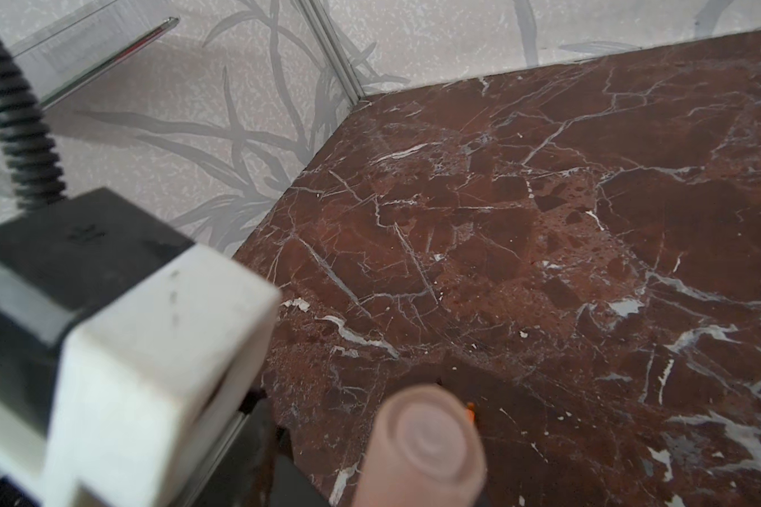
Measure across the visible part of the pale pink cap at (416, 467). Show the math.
Physical size ≈ 2.1 cm
Opposite edges: (366, 454), (483, 485)
Size in the image = sqrt((483 - 366)^2 + (485 - 454)^2) = 121 px
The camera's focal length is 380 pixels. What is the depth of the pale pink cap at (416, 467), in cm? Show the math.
Distance from the camera = focal length * physical size / size in the image = 380 * 2.1 / 121 = 6.6 cm
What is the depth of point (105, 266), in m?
0.06
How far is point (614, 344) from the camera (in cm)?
28.5
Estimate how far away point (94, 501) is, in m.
0.06
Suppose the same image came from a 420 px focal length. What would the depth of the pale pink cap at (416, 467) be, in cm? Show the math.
Distance from the camera = focal length * physical size / size in the image = 420 * 2.1 / 121 = 7.3 cm
